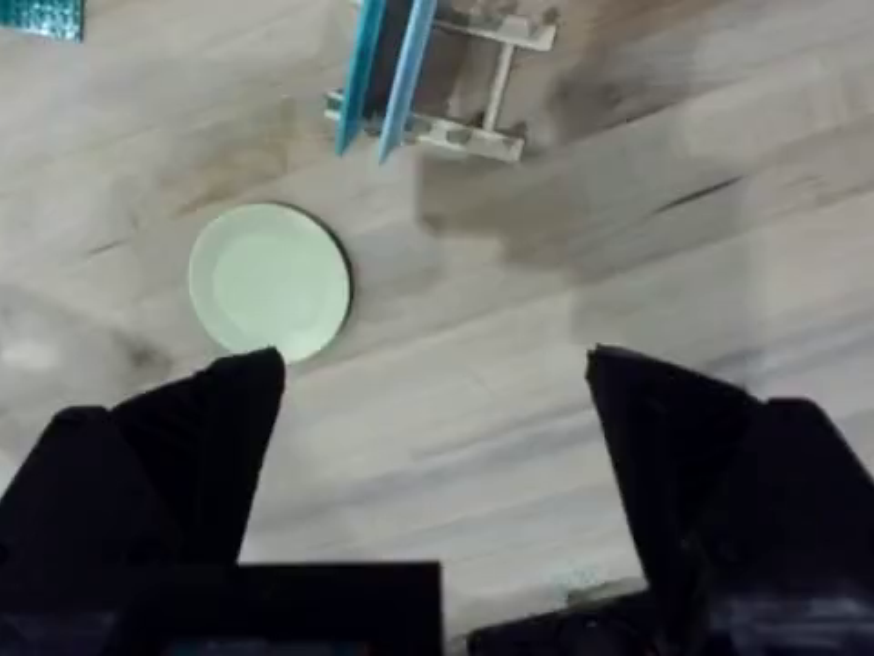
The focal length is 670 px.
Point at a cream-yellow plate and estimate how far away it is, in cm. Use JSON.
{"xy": [270, 288], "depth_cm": 46.6}
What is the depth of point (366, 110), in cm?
41.8
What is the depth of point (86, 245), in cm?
47.8
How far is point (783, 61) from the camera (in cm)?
39.7
